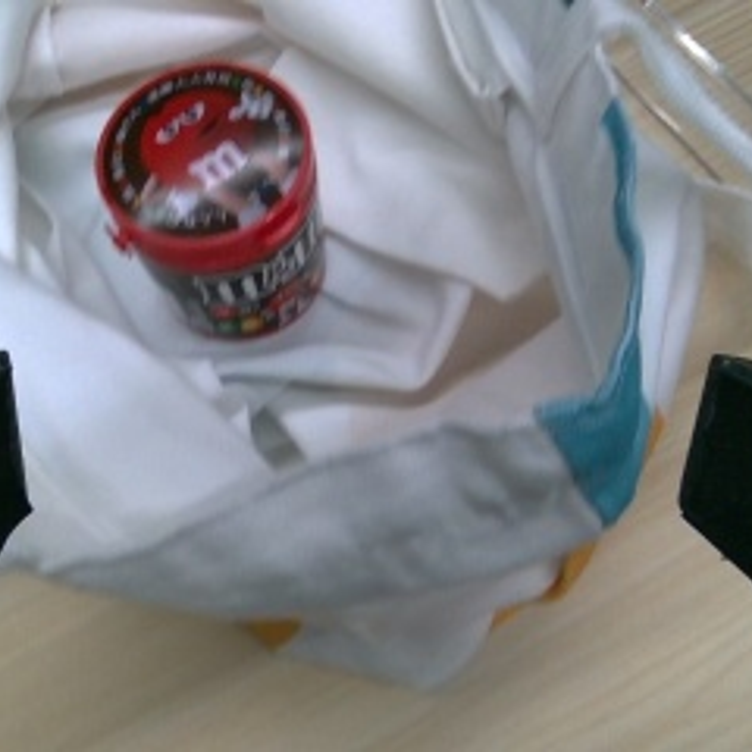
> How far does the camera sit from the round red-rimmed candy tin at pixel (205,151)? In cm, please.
About 19.2 centimeters.
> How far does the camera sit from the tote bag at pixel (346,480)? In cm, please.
About 14.0 centimeters.
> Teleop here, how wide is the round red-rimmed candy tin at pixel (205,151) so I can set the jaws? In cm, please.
About 5.8 centimeters.
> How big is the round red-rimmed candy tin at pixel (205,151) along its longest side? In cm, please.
About 8.4 centimeters.
